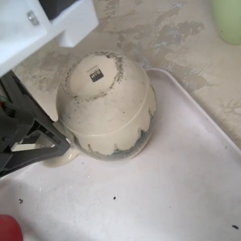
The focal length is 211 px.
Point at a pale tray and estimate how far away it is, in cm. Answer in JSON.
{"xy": [174, 181], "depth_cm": 21.8}
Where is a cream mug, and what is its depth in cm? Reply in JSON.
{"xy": [106, 106], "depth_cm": 17.2}
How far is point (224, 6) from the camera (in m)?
0.211
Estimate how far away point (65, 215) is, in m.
0.254
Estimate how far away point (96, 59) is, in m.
0.183
